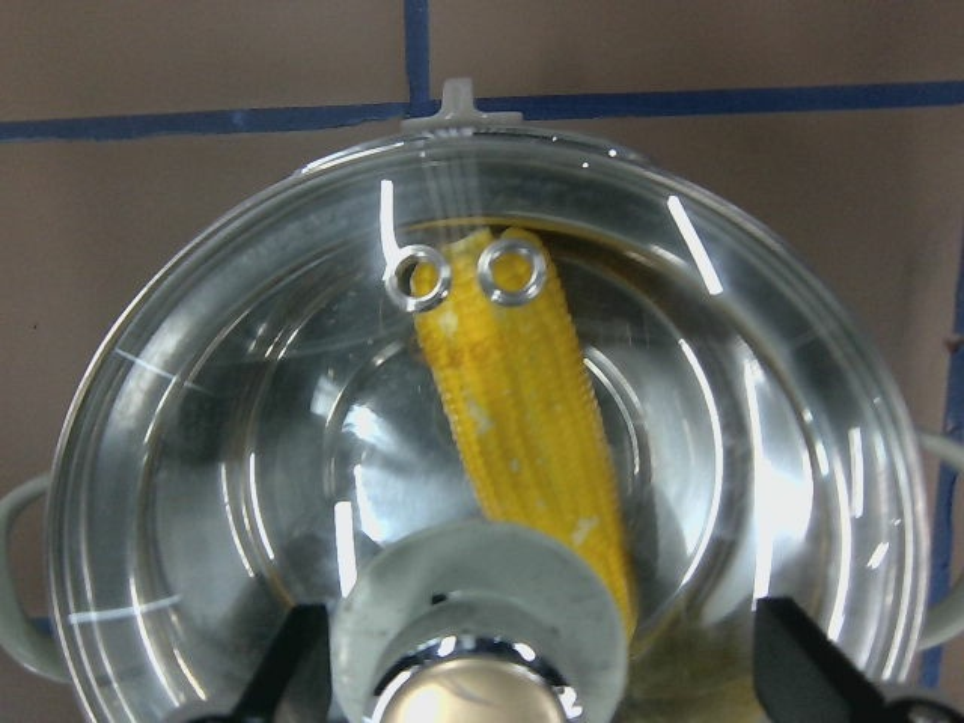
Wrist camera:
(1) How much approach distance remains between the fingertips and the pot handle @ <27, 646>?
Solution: 5 centimetres from the fingertips.
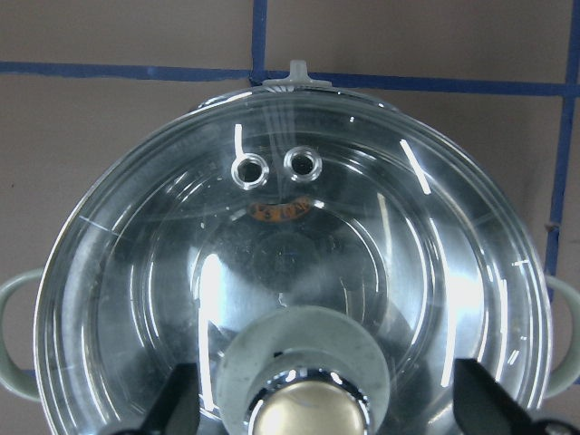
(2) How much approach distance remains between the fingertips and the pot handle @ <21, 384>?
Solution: 4 centimetres from the fingertips.
